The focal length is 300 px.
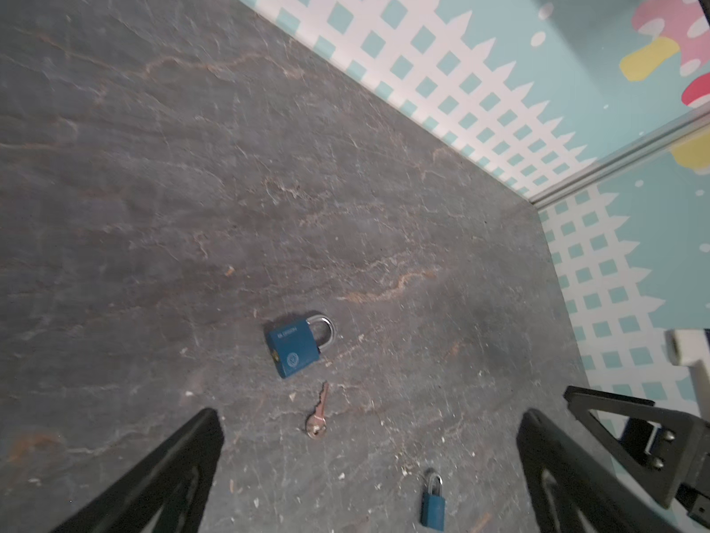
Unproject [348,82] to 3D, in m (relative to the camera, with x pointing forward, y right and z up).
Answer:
(0.447, -0.009, 0.263)

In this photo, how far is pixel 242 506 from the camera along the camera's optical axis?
0.702 ft

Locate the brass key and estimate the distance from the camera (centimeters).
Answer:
[319, 413], 26.1 centimeters

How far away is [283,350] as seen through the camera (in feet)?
0.817

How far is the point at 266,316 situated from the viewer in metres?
0.265

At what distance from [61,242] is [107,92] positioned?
5.01 inches

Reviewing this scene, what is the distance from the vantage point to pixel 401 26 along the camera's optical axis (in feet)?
1.423

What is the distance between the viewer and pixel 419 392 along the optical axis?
1.098 feet

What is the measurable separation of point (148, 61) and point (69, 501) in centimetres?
31.5

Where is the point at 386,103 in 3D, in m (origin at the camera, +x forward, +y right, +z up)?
(0.493, 0.055, 0.258)

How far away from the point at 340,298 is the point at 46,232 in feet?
0.732

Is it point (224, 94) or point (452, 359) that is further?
point (452, 359)

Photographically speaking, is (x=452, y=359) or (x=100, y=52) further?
(x=452, y=359)

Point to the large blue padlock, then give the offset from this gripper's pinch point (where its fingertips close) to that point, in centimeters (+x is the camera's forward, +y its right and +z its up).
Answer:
(296, 343), offset (16.1, -5.3, -1.3)

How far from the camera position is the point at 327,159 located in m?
0.370

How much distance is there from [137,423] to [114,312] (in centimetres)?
6.9

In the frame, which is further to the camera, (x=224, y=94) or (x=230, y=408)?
(x=224, y=94)

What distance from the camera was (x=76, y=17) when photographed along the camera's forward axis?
0.253m

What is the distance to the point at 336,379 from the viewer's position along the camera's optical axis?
283 mm
